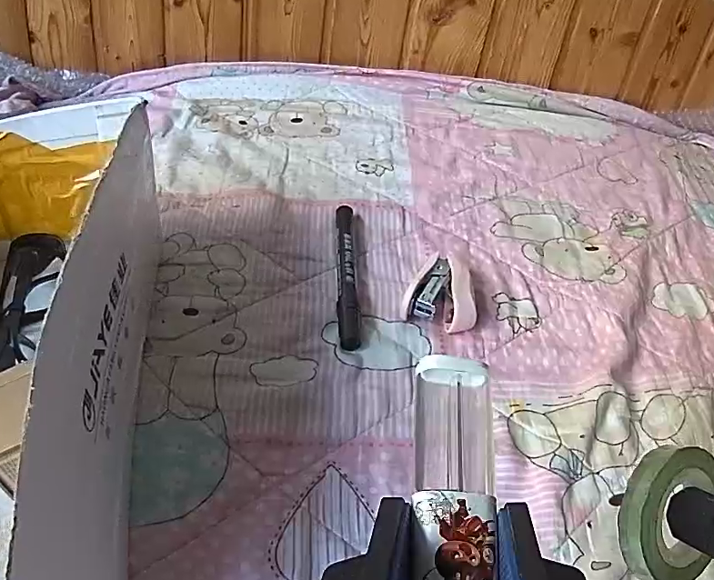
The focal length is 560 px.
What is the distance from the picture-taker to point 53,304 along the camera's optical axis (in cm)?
19.2

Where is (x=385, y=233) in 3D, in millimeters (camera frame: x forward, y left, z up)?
(426, -21, 43)

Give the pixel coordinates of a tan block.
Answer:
(4, 429)

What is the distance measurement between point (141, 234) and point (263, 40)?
14.32 inches

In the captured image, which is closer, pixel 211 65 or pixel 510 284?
pixel 510 284

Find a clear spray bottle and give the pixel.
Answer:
(454, 484)

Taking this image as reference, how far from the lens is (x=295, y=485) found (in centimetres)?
27.6

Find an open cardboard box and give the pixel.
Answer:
(90, 393)

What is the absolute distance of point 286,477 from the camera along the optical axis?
27.9 centimetres

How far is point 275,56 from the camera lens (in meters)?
0.603

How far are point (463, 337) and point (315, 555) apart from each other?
170 millimetres

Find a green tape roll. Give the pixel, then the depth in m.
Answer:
(668, 515), 0.144 m

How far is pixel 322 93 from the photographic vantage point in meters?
0.586

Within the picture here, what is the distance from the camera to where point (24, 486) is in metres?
0.144

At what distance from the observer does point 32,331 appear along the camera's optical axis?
323mm

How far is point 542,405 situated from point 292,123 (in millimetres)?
369

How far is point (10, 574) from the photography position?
0.121 m

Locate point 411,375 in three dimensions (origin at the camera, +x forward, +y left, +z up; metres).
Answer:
(0.330, -0.032, -0.051)

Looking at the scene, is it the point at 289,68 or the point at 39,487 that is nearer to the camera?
the point at 39,487

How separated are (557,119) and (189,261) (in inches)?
17.58

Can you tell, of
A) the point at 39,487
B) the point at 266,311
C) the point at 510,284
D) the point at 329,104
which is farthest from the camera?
the point at 329,104

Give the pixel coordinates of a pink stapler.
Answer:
(445, 297)

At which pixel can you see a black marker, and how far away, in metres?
[346, 276], 0.371 metres
